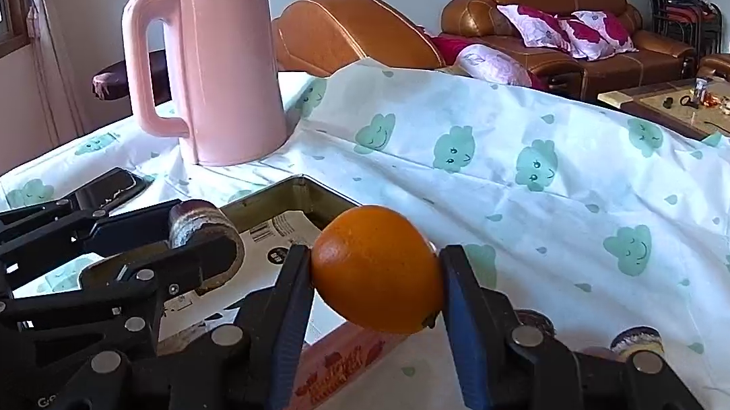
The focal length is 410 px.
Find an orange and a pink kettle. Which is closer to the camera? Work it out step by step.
Orange: pixel (376, 270), depth ≈ 10.3 cm
Pink kettle: pixel (216, 19), depth ≈ 39.7 cm
Comparison: 10.3 < 39.7
Closer to the camera: orange
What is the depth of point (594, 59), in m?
2.35
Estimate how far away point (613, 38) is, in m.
2.58
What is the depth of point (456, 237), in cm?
31.6
